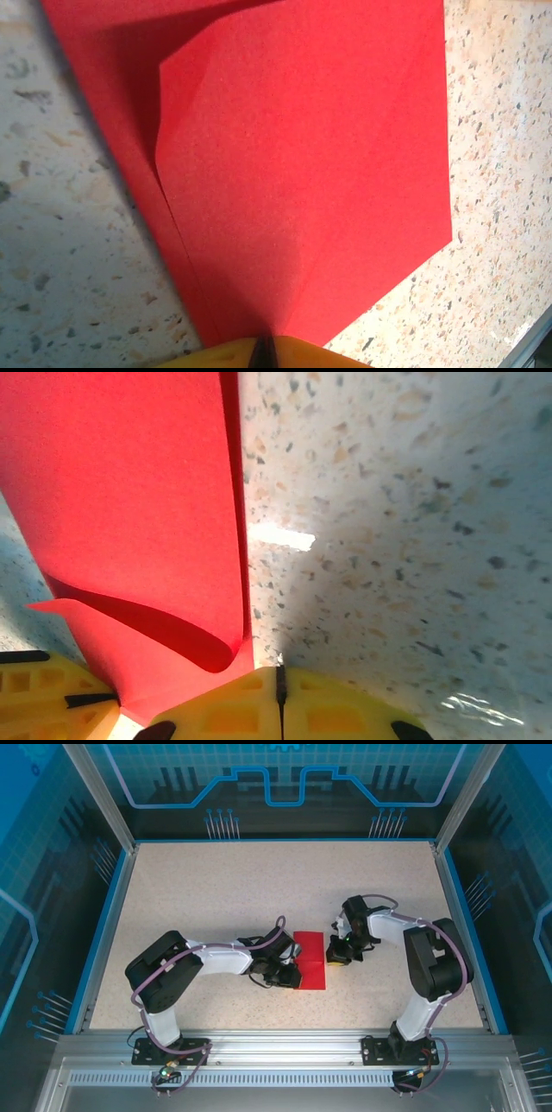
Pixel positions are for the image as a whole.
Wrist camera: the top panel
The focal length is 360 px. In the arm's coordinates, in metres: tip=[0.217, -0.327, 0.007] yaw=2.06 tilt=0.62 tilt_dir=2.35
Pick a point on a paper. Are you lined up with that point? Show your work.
Paper: at (303, 166)
Spot straight below the gripper: (262, 352)
Offset right in the image ≈ 0.010 m
Offset up in the image ≈ 0.048 m
Image right, in the arm's axes = (cos(yaw), sin(yaw)) = (cos(2.06), sin(2.06)) = (-0.470, 0.883)
Image up, in the arm's axes = (-sin(yaw), cos(yaw)) = (-0.883, -0.470)
Move = offset right · image right + offset up · image up = 0.010 · (-0.470, 0.883) + 0.048 · (-0.883, -0.470) = (-0.047, -0.014) m
Target = tip + move = (0.217, -0.327) + (-0.047, -0.014) = (0.170, -0.341) m
Length of the move = √((-0.047)² + (-0.014)²) = 0.049 m
Lined up (within 0.02 m)? 0.049 ≥ 0.02, so no
